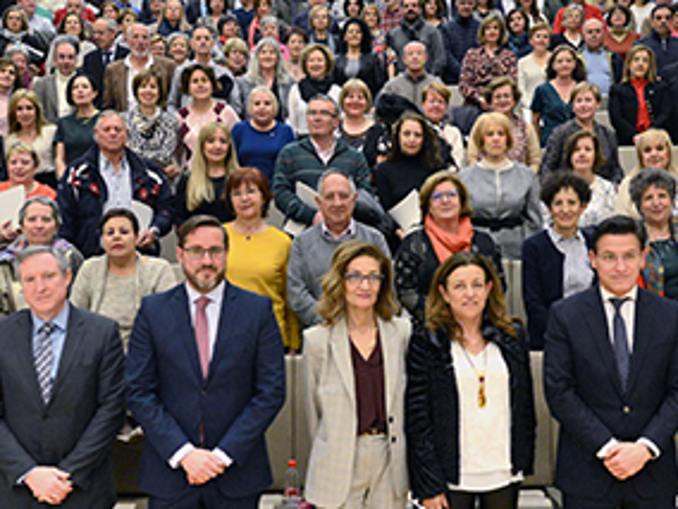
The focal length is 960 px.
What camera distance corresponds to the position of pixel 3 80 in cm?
531

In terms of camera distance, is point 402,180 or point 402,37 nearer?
point 402,180

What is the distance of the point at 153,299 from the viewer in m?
2.84

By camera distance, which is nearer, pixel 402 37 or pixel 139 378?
pixel 139 378

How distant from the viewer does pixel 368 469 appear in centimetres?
274

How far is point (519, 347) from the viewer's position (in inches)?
110

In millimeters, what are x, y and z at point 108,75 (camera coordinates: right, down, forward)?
(-1272, -989, 5401)

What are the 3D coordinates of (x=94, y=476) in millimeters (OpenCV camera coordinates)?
(-703, 641, 2782)

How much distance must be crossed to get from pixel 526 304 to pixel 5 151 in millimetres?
2447

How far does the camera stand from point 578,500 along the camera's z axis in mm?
2706

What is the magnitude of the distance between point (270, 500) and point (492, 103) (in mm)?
2374

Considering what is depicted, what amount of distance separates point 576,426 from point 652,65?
341 centimetres

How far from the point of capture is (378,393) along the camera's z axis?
2749 mm

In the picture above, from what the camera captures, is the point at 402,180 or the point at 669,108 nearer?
the point at 402,180

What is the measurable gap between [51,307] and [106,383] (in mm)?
269

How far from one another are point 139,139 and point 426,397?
256 cm

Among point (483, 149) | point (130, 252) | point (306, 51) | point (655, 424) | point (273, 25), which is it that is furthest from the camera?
point (273, 25)

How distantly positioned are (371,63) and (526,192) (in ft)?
6.71

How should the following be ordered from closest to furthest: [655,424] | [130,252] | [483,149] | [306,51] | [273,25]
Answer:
1. [655,424]
2. [130,252]
3. [483,149]
4. [306,51]
5. [273,25]

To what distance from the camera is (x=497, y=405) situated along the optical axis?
274cm

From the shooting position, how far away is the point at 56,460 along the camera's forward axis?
2.76 meters

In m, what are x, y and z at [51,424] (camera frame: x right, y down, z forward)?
(-0.82, 0.48, 2.75)

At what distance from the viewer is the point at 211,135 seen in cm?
406
